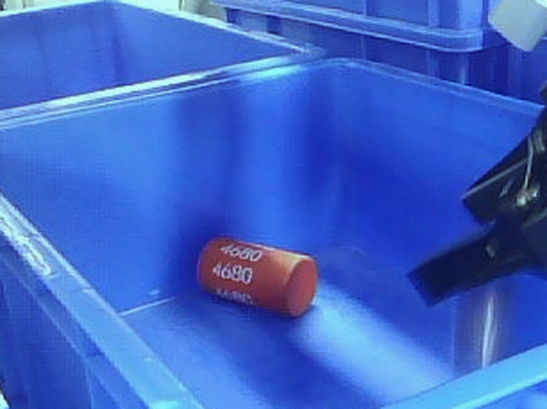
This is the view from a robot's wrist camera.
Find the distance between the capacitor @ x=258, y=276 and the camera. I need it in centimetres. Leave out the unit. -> 63.1
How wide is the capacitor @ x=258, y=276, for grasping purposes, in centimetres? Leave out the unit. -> 4.4
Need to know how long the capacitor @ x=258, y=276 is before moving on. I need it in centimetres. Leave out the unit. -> 9.4
